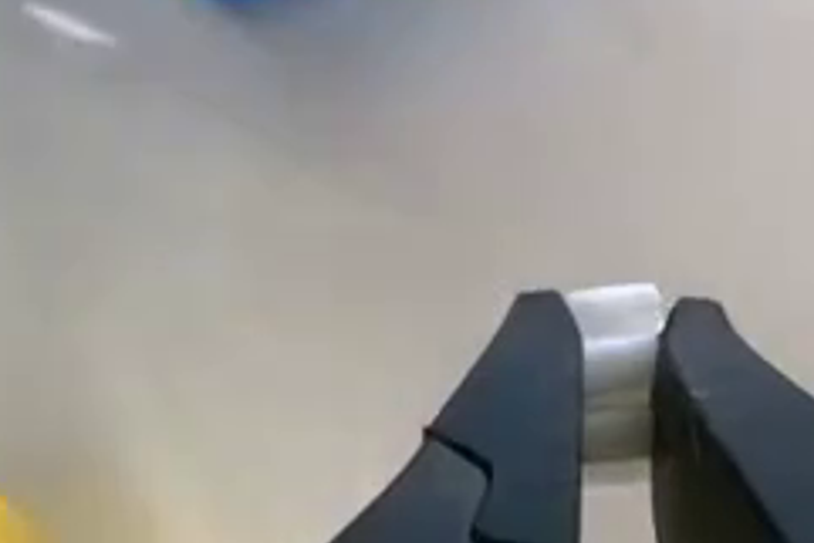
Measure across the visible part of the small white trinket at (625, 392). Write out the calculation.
True span ~ 1.7 cm
Edge pixels: (612, 288), (634, 458)
Apparent span = sqrt((634 - 612)**2 + (458 - 288)**2) = 171 px
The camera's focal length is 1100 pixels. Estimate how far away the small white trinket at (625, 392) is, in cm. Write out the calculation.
Depth = focal length * true span / apparent span = 1100 * 1.7 / 171 = 10.9 cm
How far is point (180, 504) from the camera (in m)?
0.297
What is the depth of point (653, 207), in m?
0.316
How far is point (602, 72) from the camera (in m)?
0.329
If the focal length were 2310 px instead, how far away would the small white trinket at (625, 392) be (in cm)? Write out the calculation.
Depth = focal length * true span / apparent span = 2310 * 1.7 / 171 = 23.0 cm
